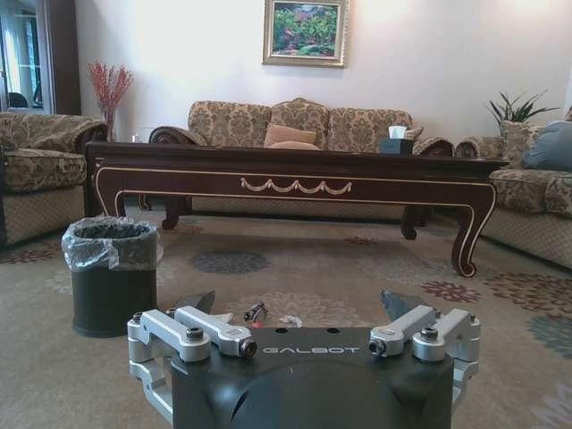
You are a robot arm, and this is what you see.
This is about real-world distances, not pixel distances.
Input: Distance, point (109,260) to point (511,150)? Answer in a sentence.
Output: From point (109,260) to point (511,150) it is 2.32 m.
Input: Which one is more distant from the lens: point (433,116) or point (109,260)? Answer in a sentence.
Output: Checking point (433,116) against point (109,260), the farther from the camera turns out to be point (433,116).
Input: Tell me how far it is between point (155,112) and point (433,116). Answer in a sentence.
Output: Taking depth into account, point (155,112) and point (433,116) are 2.75 m apart.
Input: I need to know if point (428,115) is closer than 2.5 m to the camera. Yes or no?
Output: No
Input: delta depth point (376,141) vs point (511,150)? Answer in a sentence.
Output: Along the optical axis, point (376,141) is offset behind point (511,150) by 0.93 m.
